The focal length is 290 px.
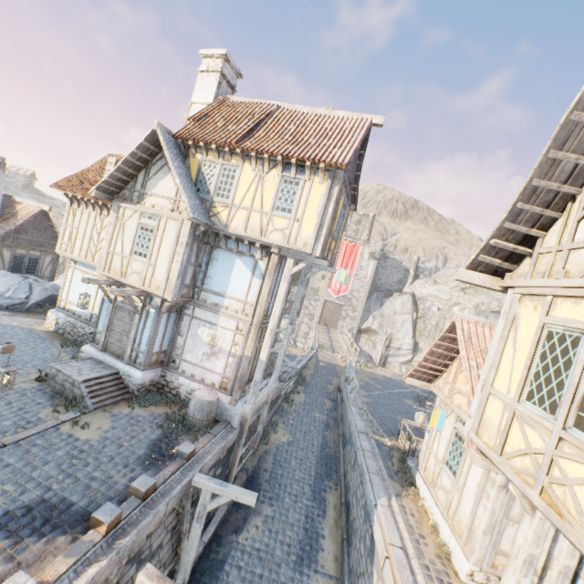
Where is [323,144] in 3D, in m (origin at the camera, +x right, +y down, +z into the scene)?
(1.12, -5.22, 10.35)

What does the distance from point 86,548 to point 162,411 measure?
214 inches

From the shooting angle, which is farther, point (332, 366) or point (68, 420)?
point (332, 366)

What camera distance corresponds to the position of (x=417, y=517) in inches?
352

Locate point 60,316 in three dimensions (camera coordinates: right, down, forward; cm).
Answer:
(-1180, 123, 1489)

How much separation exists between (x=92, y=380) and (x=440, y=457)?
12216mm

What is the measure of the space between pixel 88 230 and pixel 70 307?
423 centimetres

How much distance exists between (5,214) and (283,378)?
840 inches

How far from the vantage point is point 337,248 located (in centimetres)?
1338

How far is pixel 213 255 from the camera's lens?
456 inches

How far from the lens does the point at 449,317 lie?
40.0 m

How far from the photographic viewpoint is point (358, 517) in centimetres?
1018

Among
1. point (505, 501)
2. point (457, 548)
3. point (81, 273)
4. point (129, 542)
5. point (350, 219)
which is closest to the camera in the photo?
point (129, 542)

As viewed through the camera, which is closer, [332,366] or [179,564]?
[179,564]

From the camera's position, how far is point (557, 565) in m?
5.03

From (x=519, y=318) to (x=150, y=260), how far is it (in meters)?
11.3

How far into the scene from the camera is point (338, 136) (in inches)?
431

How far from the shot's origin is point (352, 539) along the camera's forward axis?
10.1 meters

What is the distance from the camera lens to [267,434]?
15.0 meters

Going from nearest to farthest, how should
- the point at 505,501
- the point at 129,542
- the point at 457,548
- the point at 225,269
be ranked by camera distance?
the point at 129,542
the point at 505,501
the point at 457,548
the point at 225,269

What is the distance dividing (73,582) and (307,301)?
4094cm

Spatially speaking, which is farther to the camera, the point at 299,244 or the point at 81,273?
the point at 81,273

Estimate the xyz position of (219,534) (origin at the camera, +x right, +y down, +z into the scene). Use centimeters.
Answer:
(-248, 829, 999)
